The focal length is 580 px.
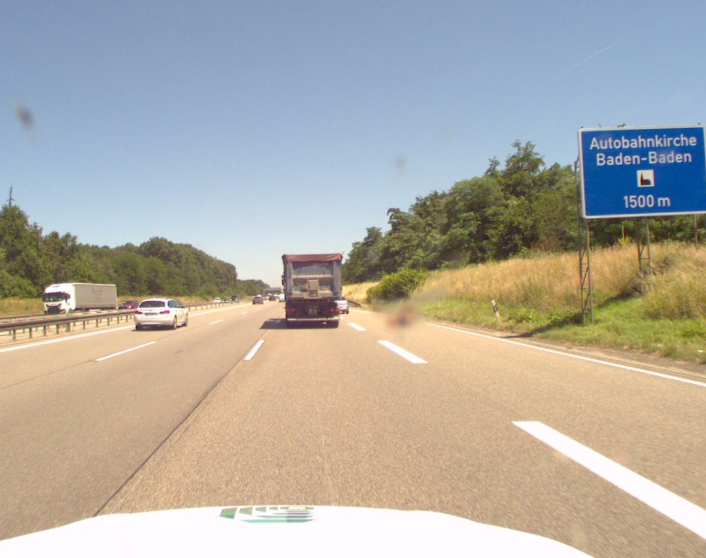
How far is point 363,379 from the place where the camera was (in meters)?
10.6

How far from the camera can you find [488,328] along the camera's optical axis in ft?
79.2

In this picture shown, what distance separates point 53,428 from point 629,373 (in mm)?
9662

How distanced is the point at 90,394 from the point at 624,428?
7349mm

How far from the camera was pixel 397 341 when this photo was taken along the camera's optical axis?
1869 cm

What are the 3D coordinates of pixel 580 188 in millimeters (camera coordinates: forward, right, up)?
(19352, 6767, 2721)

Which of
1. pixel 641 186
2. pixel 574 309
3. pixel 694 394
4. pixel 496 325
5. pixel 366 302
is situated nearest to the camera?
pixel 694 394

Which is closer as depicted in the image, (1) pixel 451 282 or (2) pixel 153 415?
(2) pixel 153 415

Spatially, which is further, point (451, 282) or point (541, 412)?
point (451, 282)

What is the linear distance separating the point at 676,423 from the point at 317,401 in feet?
13.9

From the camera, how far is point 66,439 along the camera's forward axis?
5.84 metres

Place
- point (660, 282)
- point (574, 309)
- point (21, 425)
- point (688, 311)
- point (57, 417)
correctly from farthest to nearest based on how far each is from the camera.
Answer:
point (574, 309), point (660, 282), point (688, 311), point (57, 417), point (21, 425)

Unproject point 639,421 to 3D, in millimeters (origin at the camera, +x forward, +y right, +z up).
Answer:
(7256, 3185, -1611)

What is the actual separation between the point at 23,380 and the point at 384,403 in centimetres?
708

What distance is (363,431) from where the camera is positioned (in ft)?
21.2

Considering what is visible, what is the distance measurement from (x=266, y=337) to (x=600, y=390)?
43.9 ft

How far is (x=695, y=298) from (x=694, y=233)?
28752mm

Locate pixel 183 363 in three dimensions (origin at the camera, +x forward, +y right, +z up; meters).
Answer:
(12.93, -3.97, -1.93)

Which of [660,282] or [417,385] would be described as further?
[660,282]

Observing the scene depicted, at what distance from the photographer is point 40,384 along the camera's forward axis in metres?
9.92

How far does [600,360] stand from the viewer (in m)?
13.4

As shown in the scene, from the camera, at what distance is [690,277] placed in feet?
55.3

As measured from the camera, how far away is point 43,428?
251 inches
